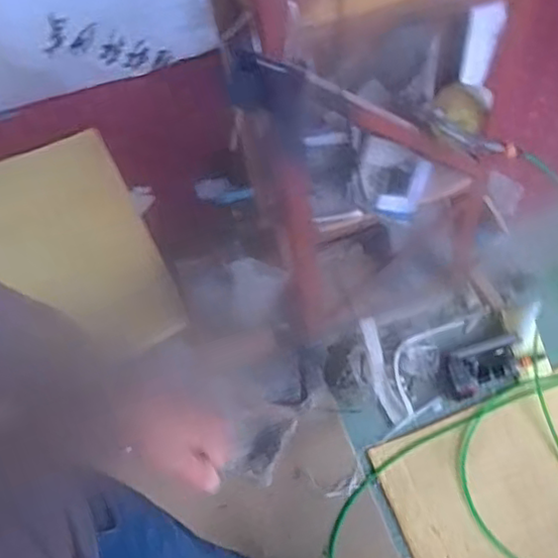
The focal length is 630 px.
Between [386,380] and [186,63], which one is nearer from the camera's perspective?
[386,380]

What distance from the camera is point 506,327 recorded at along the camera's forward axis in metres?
1.536

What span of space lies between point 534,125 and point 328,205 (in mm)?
961

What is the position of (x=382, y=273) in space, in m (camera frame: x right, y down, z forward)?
(0.249, -0.007, 1.493)

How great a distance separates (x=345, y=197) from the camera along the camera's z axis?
118.8cm

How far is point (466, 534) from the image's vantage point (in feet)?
4.038

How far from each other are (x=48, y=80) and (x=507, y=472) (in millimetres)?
1675

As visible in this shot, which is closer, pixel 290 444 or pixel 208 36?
pixel 290 444

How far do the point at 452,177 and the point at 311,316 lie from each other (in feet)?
1.703

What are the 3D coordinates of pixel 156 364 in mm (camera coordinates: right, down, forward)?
(-289, 218, 1592)

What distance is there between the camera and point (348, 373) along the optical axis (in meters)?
1.461

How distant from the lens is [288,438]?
1448 mm

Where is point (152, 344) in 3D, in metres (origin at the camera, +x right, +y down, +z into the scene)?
(-0.299, 0.170, 1.605)

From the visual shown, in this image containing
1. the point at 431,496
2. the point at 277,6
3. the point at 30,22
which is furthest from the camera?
the point at 30,22

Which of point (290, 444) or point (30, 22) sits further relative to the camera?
point (30, 22)

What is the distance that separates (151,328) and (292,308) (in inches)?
13.80

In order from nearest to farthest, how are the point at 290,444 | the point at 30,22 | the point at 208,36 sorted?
the point at 290,444 < the point at 30,22 < the point at 208,36

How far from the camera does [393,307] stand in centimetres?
149.9

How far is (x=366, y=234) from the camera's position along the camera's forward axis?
1.644 m

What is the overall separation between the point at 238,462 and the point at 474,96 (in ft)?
3.034

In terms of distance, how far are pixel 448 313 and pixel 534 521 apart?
528 millimetres

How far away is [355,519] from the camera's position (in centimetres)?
129.2

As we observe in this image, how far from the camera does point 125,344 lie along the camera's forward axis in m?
1.607
